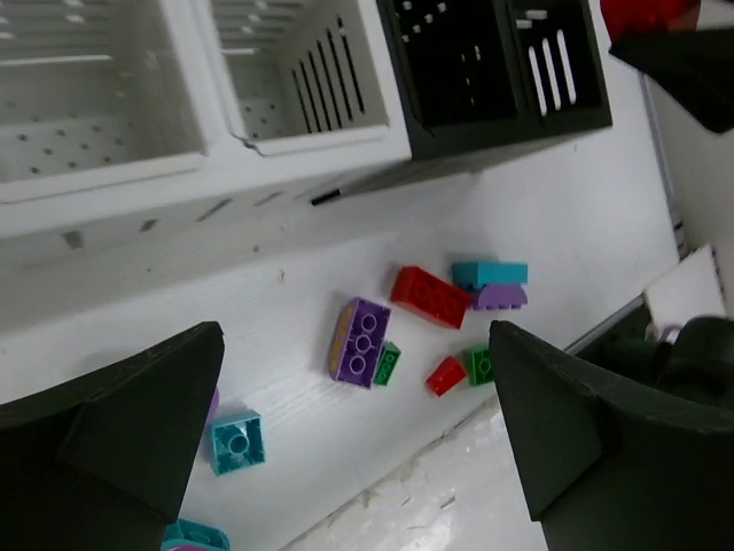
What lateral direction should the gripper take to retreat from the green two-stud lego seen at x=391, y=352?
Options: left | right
left
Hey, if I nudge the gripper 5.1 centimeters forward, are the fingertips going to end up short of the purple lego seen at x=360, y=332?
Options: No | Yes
Yes
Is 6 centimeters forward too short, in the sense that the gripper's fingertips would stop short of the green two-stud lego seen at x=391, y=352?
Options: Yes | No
Yes
